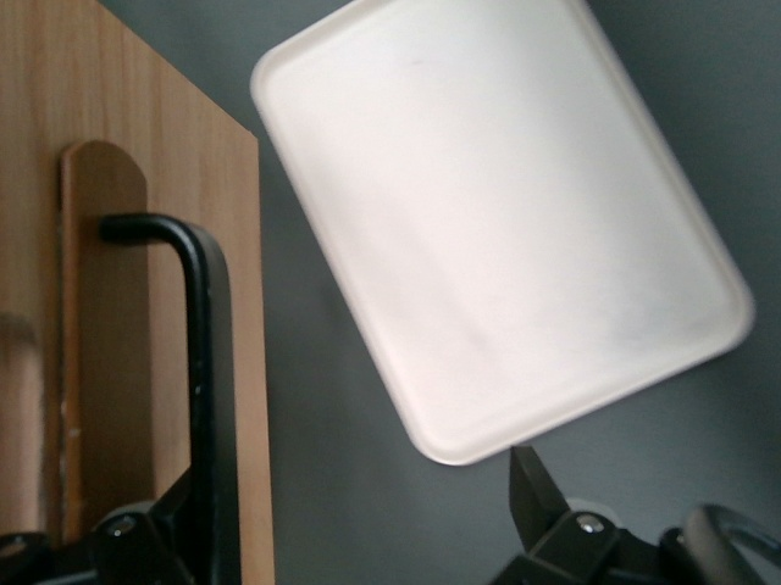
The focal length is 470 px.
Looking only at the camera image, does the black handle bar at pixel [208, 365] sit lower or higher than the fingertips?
higher
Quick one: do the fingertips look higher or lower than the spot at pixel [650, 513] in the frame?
higher
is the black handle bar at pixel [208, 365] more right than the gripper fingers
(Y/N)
N
